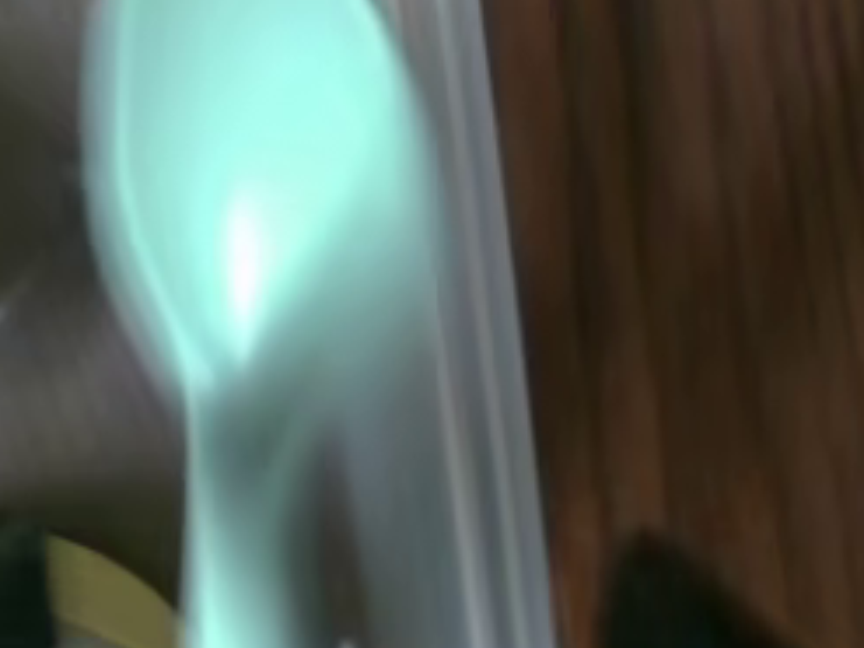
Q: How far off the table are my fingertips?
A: 12.8 centimeters
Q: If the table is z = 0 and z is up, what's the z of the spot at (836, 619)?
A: 0.0 centimeters
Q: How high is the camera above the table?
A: 21.4 centimeters
